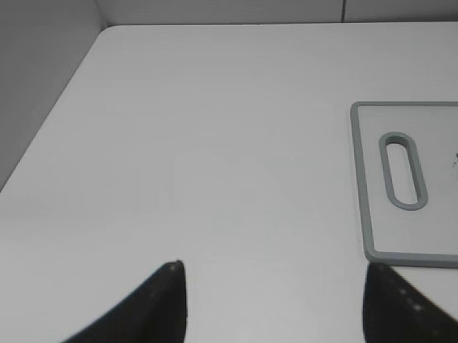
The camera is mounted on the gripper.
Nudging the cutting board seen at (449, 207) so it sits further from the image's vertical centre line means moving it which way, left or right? right
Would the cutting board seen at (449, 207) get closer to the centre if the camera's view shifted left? no
